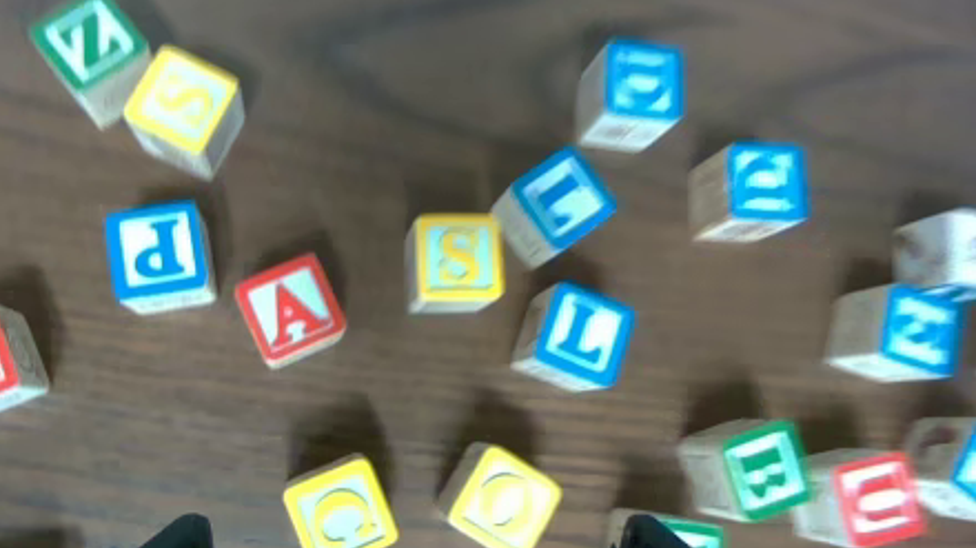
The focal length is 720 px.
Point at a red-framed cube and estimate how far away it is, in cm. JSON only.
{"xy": [287, 302], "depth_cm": 24.1}
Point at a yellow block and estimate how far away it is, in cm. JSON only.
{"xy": [338, 504], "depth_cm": 23.3}
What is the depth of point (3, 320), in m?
0.233
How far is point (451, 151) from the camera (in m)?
0.290
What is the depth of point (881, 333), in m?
0.271
